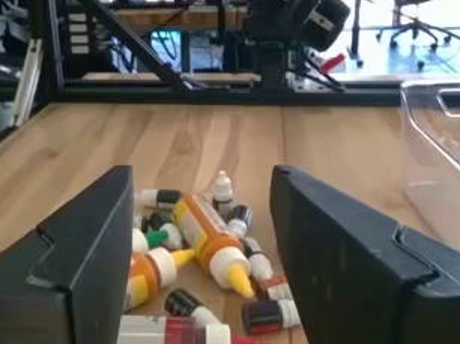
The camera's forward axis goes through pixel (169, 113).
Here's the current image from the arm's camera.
(1) Estimate where the orange-labelled bottle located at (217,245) is relative to the camera in 3D, returning x, y, z in centimeters with axes x right, y down, z forward.
Solution: (3.7, 10.1, 36.5)
